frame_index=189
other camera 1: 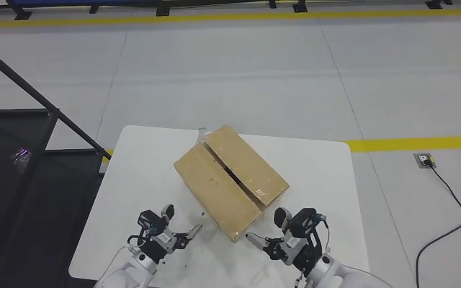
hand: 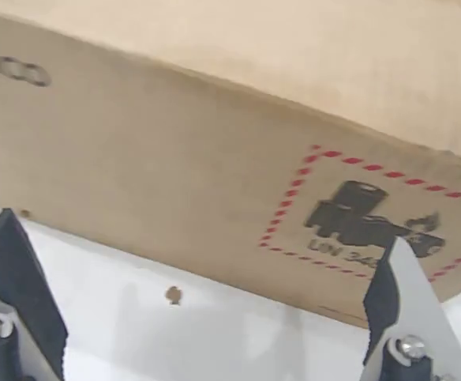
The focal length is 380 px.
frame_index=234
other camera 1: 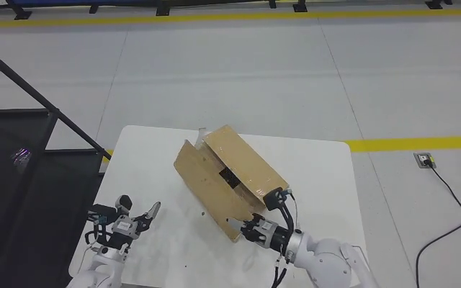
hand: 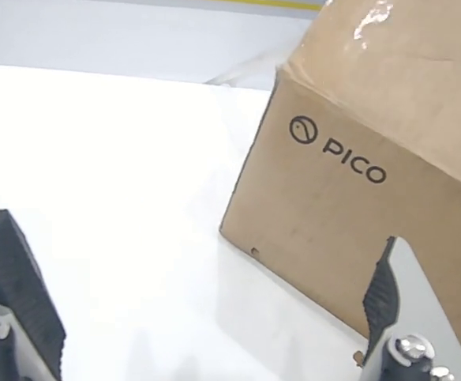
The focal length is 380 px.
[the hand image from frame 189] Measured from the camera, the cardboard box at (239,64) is 14.0 centimetres away.
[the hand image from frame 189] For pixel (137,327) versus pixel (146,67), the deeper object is pixel (137,327).
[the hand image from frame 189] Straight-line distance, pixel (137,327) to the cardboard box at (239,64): 17.3 centimetres.
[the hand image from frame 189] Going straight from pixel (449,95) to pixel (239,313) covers 17.3 centimetres.
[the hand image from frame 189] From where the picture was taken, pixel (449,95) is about 15.1 centimetres away.
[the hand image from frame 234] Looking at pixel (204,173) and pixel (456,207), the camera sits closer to pixel (456,207).
